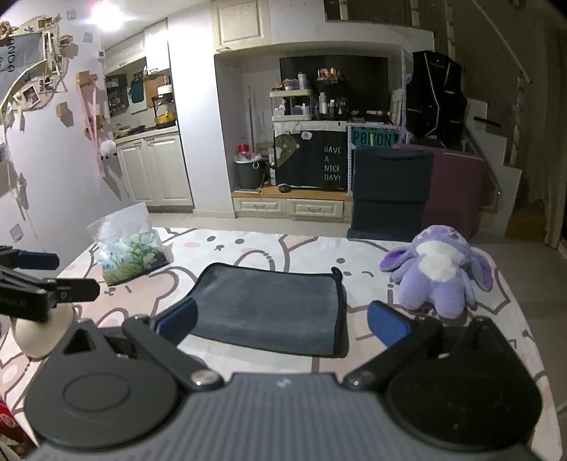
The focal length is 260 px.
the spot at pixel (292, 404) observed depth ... 0.05m
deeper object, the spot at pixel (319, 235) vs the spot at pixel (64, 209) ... the spot at pixel (319, 235)
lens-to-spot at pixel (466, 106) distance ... 1.40m
